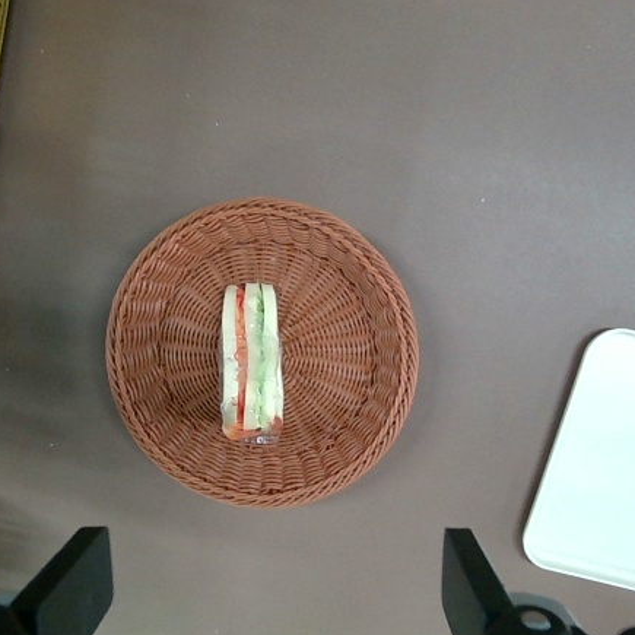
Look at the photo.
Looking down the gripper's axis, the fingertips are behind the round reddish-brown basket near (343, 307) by 16 in.
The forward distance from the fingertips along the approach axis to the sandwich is 12 in.
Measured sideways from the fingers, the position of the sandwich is 2 in to the left.
